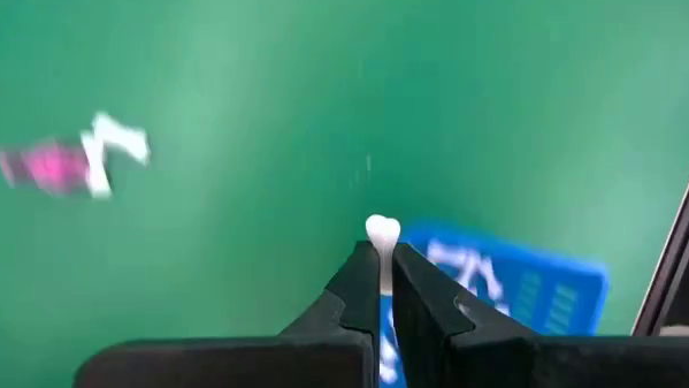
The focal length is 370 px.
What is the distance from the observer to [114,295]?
186 mm

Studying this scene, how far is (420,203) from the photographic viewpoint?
0.715 ft

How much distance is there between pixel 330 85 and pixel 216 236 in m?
0.10

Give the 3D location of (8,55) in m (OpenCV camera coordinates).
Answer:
(-0.146, -0.060, 0.164)

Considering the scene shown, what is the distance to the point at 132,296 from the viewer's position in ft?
0.62

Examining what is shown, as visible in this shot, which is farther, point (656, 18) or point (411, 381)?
point (656, 18)

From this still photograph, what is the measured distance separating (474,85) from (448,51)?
0.03 m

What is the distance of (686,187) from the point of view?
0.26 metres

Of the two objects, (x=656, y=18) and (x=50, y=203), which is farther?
(x=656, y=18)

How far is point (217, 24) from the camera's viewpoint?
18.1 cm

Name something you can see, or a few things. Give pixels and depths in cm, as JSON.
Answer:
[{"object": "blue tray", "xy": [520, 288], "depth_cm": 22.3}, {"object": "purple-pink trinket", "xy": [52, 167], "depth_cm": 17.1}]

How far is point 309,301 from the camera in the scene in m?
0.21

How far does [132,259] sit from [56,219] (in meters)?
0.04

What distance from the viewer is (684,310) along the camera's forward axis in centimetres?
26.9

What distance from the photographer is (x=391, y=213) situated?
0.21m

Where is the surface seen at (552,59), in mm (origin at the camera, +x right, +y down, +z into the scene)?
(128, -82, 225)

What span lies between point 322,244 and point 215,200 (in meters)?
0.06

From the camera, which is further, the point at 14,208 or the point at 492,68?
the point at 492,68
